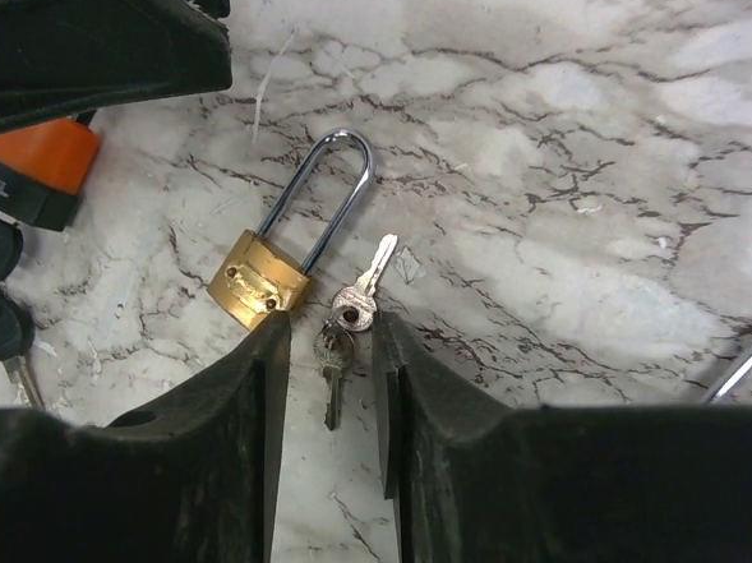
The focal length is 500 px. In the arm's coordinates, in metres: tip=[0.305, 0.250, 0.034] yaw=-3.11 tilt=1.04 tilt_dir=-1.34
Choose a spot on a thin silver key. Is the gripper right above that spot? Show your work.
Thin silver key: at (333, 345)
Spot straight below the gripper: (347, 320)
Gap right in the picture ≈ -0.004 m
Gap up in the picture ≈ -0.008 m
Picture right, in the arm's axes = (cos(yaw), sin(yaw)) = (cos(-3.11), sin(-3.11)) = (-1.000, -0.032)
Picture up, in the arm's axes = (-sin(yaw), cos(yaw)) = (0.032, -1.000)
Move = gap right × picture right + gap up × picture up = -0.004 × (-1.000, -0.032) + (-0.008) × (0.032, -1.000) = (0.004, 0.008) m
New position = tip + move = (0.305, 0.250) + (0.004, 0.008) = (0.309, 0.258) m
Length of the move = √(0.004² + 0.008²) = 0.009 m
Lined up (within 0.02 m)? 0.009 < 0.02, so yes
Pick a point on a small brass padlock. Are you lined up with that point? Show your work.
Small brass padlock: at (259, 281)
Spot straight below the gripper: (347, 320)
Gap right in the picture ≈ -0.027 m
Gap up in the picture ≈ 0.013 m
Picture right, in the arm's axes = (cos(yaw), sin(yaw)) = (cos(-3.11), sin(-3.11)) = (-1.000, -0.032)
Picture up, in the arm's axes = (-sin(yaw), cos(yaw)) = (0.032, -1.000)
Move = gap right × picture right + gap up × picture up = -0.027 × (-1.000, -0.032) + 0.013 × (0.032, -1.000) = (0.027, -0.012) m
New position = tip + move = (0.305, 0.250) + (0.027, -0.012) = (0.332, 0.238) m
Length of the move = √(0.027² + (-0.012)²) = 0.030 m
Lined up (within 0.02 m)? 0.030 ≥ 0.02, so no
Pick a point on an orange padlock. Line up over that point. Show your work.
Orange padlock: at (27, 172)
Spot straight below the gripper: (347, 320)
Gap right in the picture ≈ -0.118 m
Gap up in the picture ≈ 0.055 m
Picture right, in the arm's axes = (cos(yaw), sin(yaw)) = (cos(-3.11), sin(-3.11)) = (-1.000, -0.032)
Picture up, in the arm's axes = (-sin(yaw), cos(yaw)) = (0.032, -1.000)
Move = gap right × picture right + gap up × picture up = -0.118 × (-1.000, -0.032) + 0.055 × (0.032, -1.000) = (0.120, -0.051) m
New position = tip + move = (0.305, 0.250) + (0.120, -0.051) = (0.425, 0.199) m
Length of the move = √(0.120² + (-0.051)²) = 0.130 m
Already lined up (within 0.02 m)? 0.130 ≥ 0.02, so no
